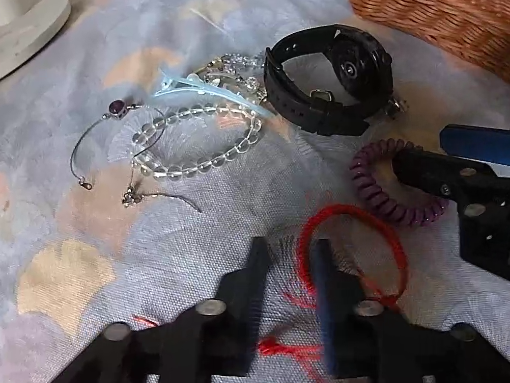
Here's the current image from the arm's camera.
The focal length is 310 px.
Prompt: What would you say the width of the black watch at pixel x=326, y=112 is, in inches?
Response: 2.8 inches

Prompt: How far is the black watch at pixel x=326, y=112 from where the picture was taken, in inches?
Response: 6.1 inches

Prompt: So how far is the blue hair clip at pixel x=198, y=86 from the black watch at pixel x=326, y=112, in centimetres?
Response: 8.0 centimetres

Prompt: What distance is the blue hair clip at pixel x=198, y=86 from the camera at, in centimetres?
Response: 18.0 centimetres

